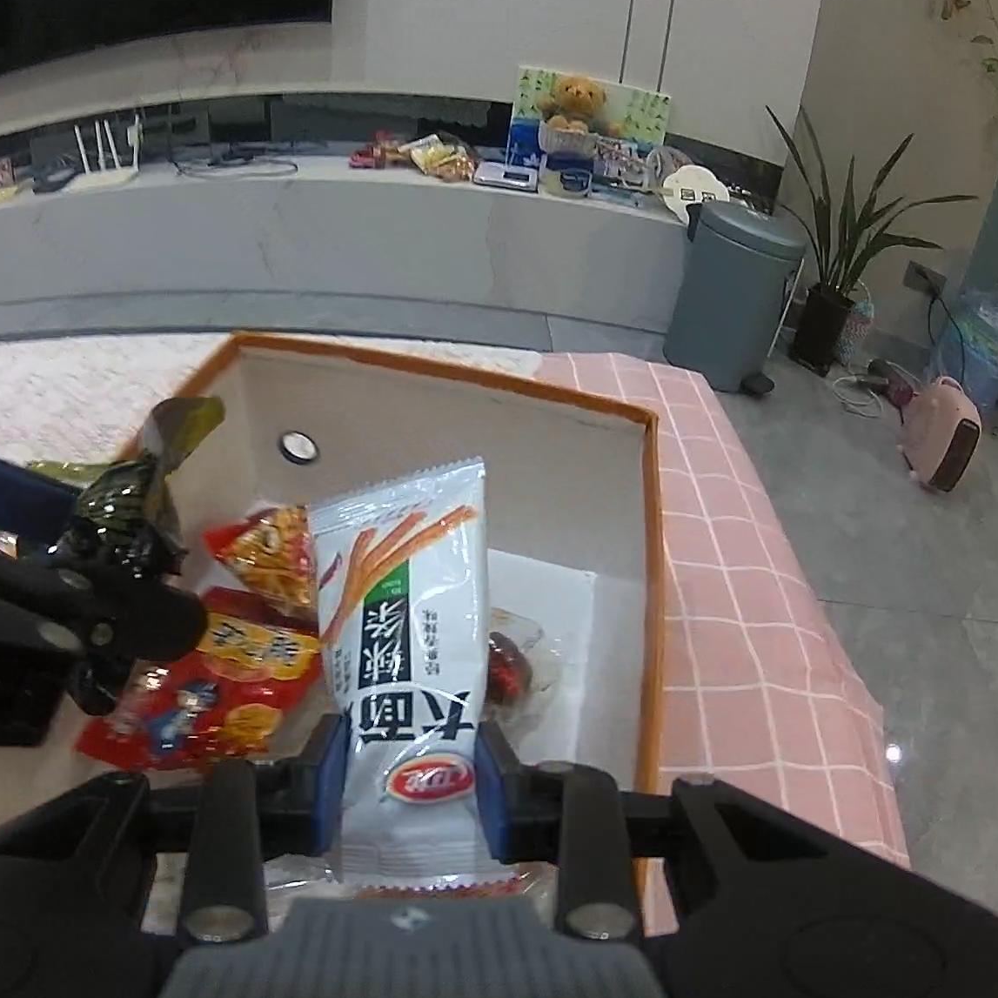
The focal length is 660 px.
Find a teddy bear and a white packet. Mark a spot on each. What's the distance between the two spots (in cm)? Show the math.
Teddy bear: pixel (574, 105), depth ≈ 118.3 cm
White packet: pixel (400, 549), depth ≈ 16.4 cm
Gap across the image ≈ 115.1 cm
Depth gap = 118.3 − 16.4 = 101.9 cm
Straight-line distance = √(gap across the image² + depth gap²) = √(115.1² + 101.9²) = 153.7 cm
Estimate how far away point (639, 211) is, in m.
1.22
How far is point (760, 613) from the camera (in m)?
0.35
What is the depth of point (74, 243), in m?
1.34
